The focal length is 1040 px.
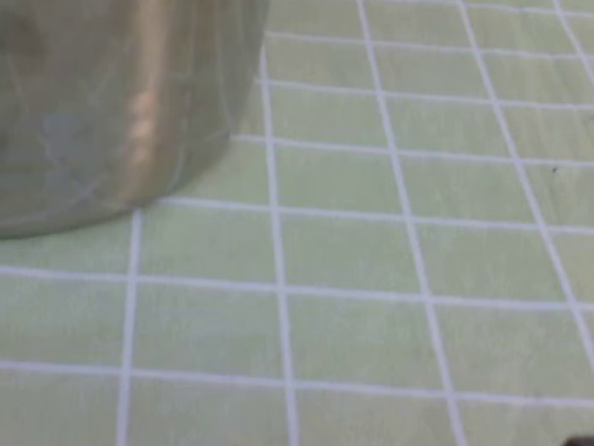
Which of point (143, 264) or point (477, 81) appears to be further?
point (477, 81)

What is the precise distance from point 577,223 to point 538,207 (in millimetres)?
15

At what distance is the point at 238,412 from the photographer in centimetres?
29.8

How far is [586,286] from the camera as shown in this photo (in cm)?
36.4

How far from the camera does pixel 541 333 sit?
0.343 meters

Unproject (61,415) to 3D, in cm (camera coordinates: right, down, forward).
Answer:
(-6.6, 5.4, 28.7)

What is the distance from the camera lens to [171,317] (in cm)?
32.1

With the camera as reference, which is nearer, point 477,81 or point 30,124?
point 30,124

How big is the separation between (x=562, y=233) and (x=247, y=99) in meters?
0.124

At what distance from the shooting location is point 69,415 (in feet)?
0.942

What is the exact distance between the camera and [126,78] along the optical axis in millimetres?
307

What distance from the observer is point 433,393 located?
316 millimetres

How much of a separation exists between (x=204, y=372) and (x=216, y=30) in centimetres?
10.7

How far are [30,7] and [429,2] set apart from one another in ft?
0.891

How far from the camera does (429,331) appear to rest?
33.6cm

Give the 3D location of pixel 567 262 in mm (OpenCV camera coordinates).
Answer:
(93, 14, 372)

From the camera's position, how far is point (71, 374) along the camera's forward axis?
0.298 m

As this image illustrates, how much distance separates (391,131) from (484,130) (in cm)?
3.9

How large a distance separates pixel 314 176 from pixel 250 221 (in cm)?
3.8

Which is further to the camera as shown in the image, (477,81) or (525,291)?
(477,81)

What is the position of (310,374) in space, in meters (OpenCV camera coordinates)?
(0.004, 0.045, 0.313)
